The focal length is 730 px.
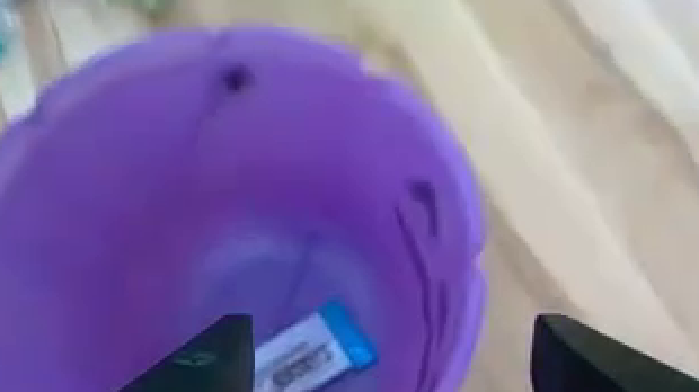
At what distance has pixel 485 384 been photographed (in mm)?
339

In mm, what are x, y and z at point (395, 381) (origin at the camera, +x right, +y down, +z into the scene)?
(21, 83, 325)

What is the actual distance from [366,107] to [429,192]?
3.9 centimetres

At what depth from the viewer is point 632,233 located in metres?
0.363

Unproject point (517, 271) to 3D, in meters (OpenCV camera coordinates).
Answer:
(0.082, 0.037, 0.360)

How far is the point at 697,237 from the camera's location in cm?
35.9

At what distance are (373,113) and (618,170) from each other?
170 mm

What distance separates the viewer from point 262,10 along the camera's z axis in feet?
1.430

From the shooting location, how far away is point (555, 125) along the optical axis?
390mm

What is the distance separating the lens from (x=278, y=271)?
1.196 ft

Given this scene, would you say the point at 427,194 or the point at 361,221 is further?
the point at 361,221

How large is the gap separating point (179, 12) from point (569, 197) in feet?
0.816

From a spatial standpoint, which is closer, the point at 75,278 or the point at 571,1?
the point at 75,278

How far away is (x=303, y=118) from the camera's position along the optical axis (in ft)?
0.981

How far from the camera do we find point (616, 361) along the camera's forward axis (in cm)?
8.8

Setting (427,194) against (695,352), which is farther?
(695,352)

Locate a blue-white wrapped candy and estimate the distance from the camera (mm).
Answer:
(305,359), 331 mm

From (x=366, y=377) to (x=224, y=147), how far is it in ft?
0.401
